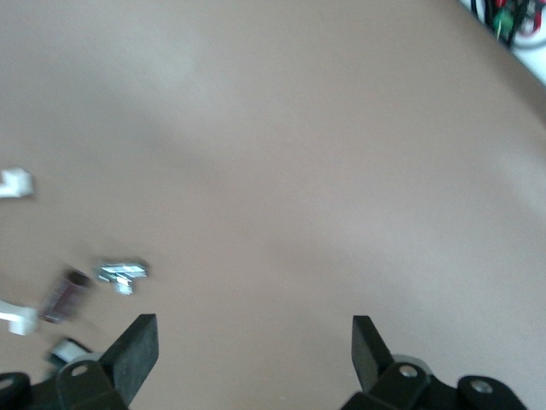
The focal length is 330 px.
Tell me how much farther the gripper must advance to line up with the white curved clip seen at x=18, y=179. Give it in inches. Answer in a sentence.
Projected onto the approach axis, the distance from the fingertips to the white curved clip seen at x=18, y=179 comes to 9.1 inches.
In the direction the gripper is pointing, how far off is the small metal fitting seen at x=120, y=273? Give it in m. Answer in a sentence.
Along the tool axis, the small metal fitting seen at x=120, y=273 sits beyond the tool tip by 0.235 metres.
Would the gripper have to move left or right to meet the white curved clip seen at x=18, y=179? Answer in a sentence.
To grasp the white curved clip seen at x=18, y=179, the jaws have to slide left.
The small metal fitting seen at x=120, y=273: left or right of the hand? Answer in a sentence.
In the photo, the small metal fitting seen at x=120, y=273 is found to the left of the gripper.
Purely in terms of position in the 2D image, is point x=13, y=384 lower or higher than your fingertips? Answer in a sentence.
In the 2D image, point x=13, y=384 appears lower than the fingertips.
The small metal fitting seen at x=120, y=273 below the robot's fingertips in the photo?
No.
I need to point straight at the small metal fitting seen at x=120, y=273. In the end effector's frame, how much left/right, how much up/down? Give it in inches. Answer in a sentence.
Aligning the claw with the small metal fitting seen at x=120, y=273 in gripper coordinates takes 7.1 inches to the left and 1.5 inches down.
